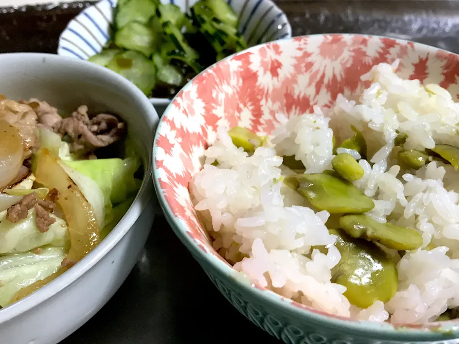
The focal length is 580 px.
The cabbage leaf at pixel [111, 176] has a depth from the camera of 21 cm.
